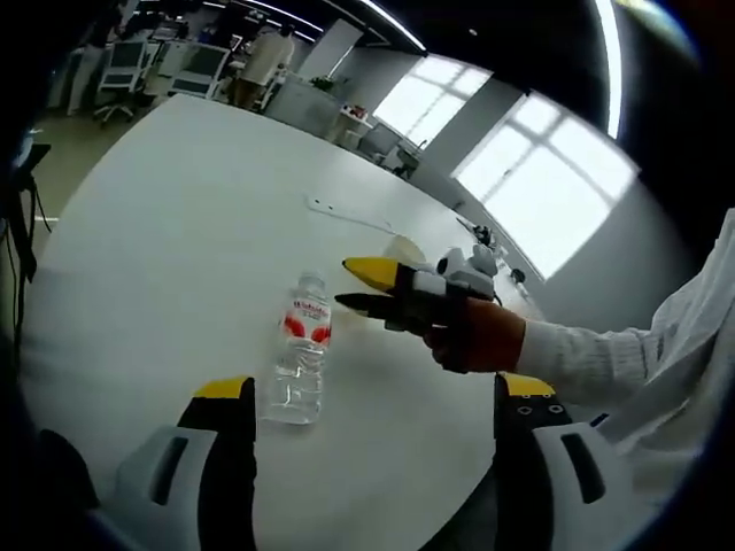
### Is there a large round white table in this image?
Yep.

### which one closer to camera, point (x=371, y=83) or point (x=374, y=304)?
point (x=374, y=304)

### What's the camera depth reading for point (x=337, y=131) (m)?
3.12

